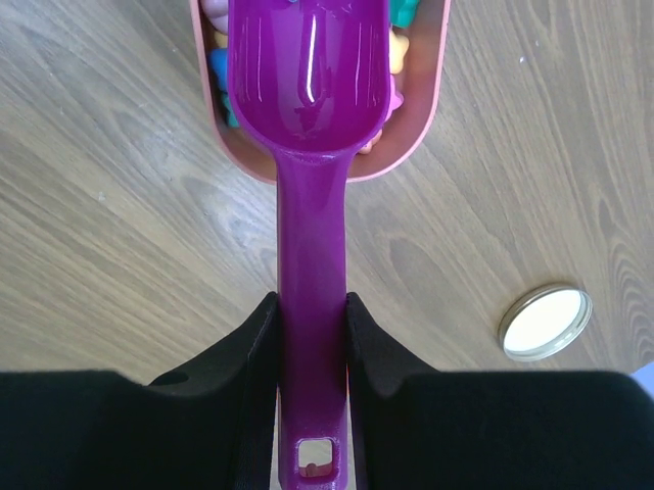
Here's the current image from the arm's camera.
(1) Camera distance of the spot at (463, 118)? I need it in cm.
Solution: Approximately 23.8 centimeters
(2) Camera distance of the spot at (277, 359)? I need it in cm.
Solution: Approximately 11.8 centimeters
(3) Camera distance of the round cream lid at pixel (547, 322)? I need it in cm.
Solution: Approximately 35.8 centimeters
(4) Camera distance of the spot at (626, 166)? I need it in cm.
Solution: Approximately 28.8 centimeters
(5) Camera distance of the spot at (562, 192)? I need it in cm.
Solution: Approximately 28.7 centimeters
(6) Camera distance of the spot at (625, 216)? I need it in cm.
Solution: Approximately 31.7 centimeters
